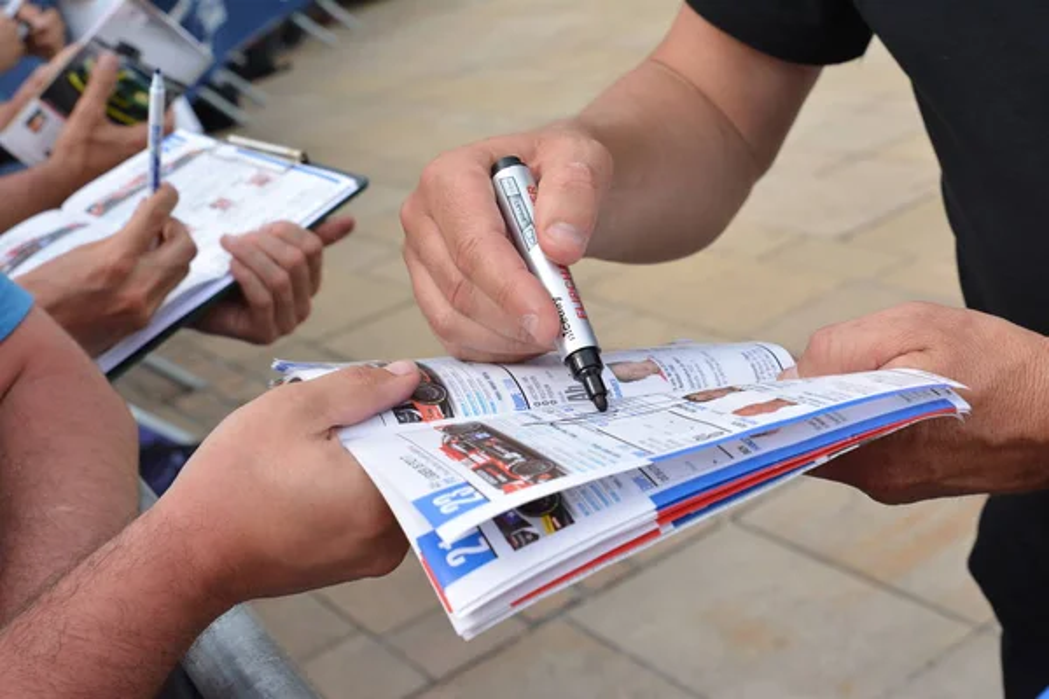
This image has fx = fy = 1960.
Between the blue ballpoint pen @ (156, 128) and the black marker pen @ (549, 276), the one that comes first in depth is the black marker pen.
Measured end to end, the black marker pen @ (549, 276) is approximately 0.14 m.
The blue ballpoint pen @ (156, 128) is roughly 0.01 m across.
Measured end to end, the folded magazine @ (605, 472) is approximately 0.26 m.
